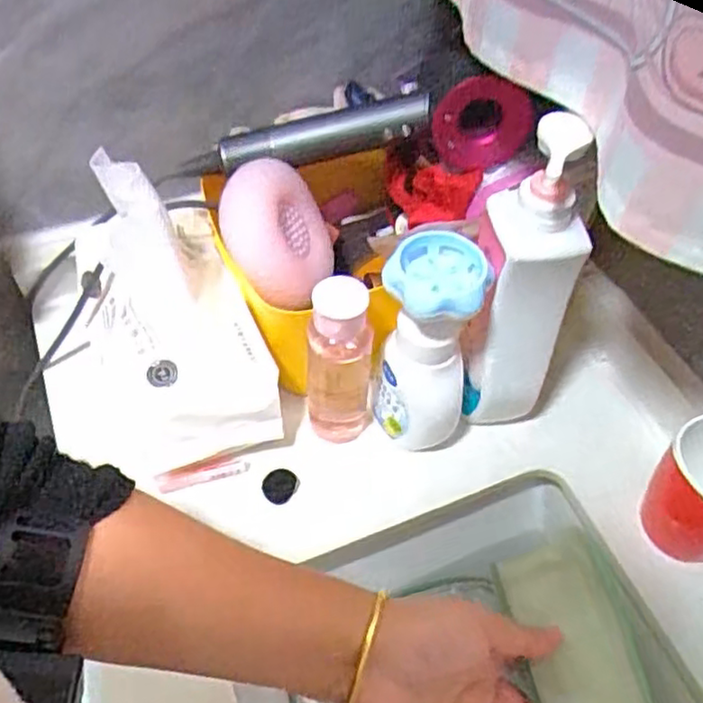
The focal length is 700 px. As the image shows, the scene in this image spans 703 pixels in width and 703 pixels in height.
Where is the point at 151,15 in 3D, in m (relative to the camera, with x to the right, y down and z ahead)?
(-0.152, -0.256, 0.534)

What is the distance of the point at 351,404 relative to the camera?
57.2cm

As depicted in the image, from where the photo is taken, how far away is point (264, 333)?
1.814ft

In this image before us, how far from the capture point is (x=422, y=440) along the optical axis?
1.869ft

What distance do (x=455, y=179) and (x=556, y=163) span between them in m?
0.193

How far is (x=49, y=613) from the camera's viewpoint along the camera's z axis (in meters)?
0.287

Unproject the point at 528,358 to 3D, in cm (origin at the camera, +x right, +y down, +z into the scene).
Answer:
(13.5, 0.5, 53.4)

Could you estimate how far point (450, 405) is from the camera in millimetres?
539

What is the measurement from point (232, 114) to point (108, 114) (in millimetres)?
132

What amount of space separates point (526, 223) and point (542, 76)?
3.50 inches

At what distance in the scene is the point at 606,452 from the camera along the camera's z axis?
0.653 metres

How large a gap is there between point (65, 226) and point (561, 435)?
1.592 ft

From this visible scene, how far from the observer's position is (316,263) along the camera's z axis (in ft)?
1.889

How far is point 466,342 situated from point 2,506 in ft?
1.181

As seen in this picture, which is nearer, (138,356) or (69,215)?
(138,356)

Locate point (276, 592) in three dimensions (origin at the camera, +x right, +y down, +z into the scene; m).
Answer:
(-0.035, 0.112, 0.325)

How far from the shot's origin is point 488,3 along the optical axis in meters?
0.417

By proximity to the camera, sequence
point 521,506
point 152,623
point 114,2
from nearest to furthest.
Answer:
point 152,623
point 114,2
point 521,506

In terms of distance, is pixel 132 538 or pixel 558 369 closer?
pixel 132 538

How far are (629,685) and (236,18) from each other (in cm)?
55.0

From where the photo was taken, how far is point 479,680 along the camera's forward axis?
0.382 meters

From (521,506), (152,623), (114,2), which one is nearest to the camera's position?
(152,623)

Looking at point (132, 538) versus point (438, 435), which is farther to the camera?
point (438, 435)
